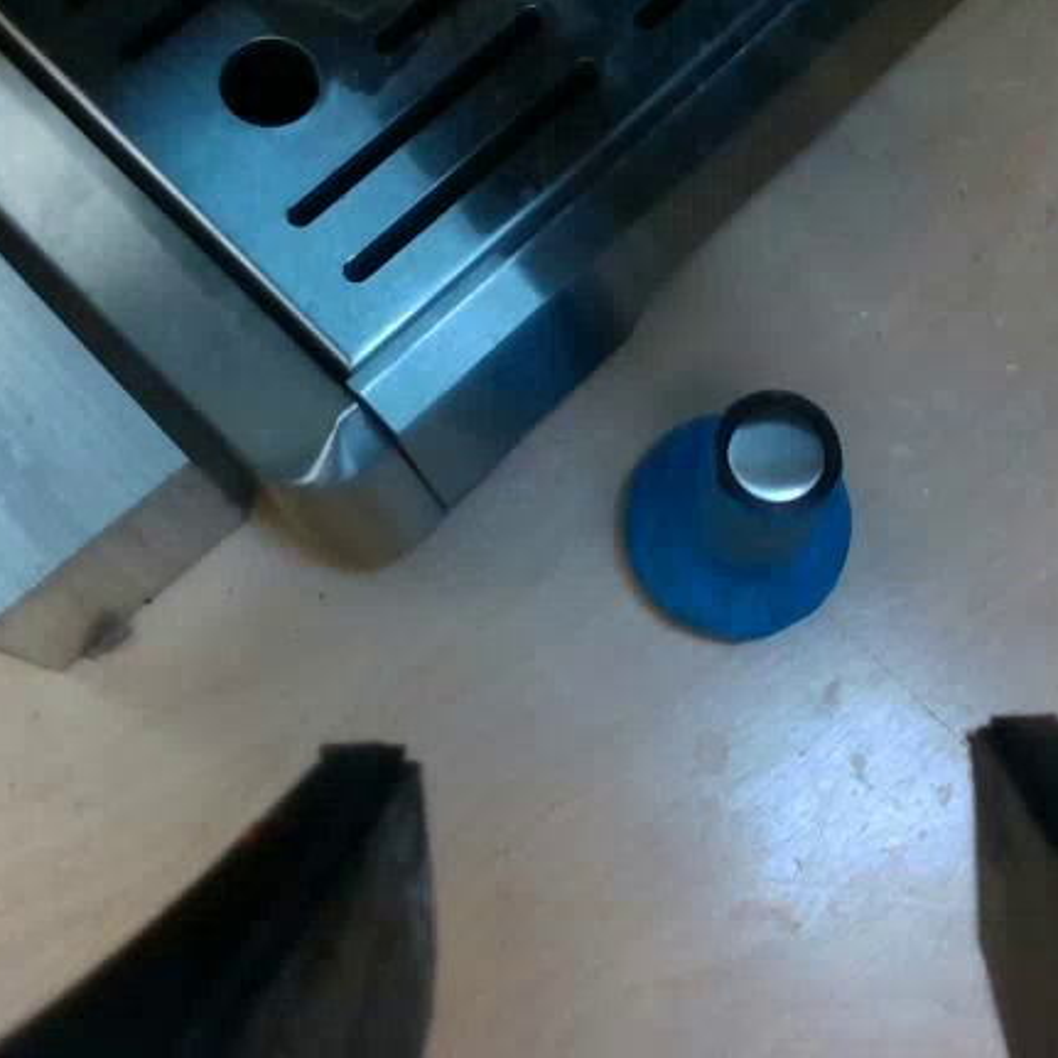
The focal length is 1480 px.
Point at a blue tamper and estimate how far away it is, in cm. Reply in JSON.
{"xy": [740, 524], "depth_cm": 27.9}
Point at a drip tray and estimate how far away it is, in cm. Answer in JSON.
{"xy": [433, 150], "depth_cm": 29.3}
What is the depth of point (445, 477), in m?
0.311
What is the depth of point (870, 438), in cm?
34.6
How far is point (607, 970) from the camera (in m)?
0.316
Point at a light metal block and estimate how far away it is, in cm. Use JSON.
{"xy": [15, 445], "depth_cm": 27.9}
